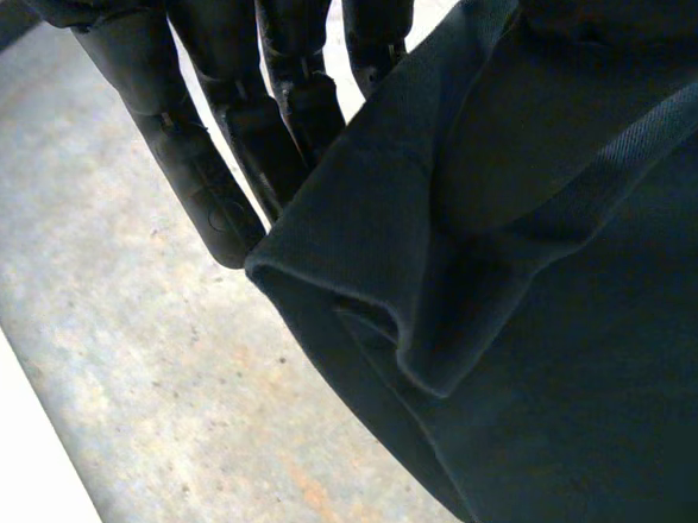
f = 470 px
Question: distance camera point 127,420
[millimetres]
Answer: 636

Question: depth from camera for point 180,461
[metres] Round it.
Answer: 0.60

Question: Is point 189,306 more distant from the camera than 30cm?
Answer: yes

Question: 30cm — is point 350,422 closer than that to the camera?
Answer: no

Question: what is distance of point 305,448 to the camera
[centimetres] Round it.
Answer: 56

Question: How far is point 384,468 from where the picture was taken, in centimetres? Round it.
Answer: 53

